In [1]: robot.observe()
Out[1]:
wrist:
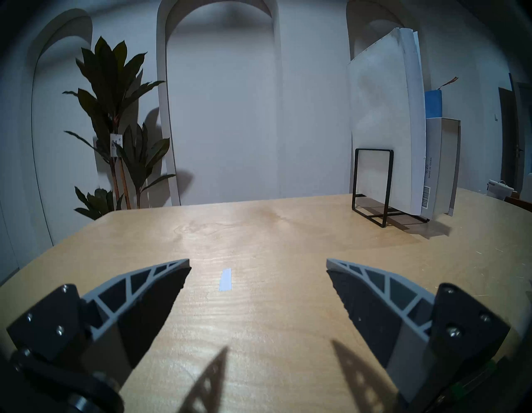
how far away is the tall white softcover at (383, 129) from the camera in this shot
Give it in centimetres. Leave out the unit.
33.6
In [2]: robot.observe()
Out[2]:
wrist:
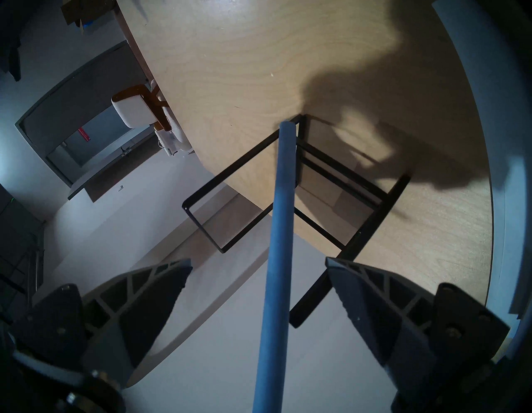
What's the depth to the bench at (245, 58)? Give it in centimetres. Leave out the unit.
19.3
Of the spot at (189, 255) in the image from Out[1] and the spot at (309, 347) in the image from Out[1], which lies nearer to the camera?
spot at (309, 347) in the image from Out[1]
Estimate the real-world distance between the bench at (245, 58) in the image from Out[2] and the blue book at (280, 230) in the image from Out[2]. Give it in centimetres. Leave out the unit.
18.4
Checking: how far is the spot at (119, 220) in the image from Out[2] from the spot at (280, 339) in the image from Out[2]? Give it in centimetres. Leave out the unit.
235.4
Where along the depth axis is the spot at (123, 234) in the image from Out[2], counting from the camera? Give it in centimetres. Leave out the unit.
179.4
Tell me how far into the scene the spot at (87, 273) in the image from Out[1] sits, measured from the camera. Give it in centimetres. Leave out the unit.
24.9
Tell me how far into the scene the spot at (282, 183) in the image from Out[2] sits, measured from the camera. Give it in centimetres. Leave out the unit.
13.2
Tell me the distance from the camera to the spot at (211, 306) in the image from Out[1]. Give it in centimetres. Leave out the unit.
19.6
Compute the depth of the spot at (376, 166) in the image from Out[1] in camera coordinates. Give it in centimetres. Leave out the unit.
37.2
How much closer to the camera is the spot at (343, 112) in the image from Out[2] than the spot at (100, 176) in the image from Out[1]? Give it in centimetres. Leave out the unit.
108.5
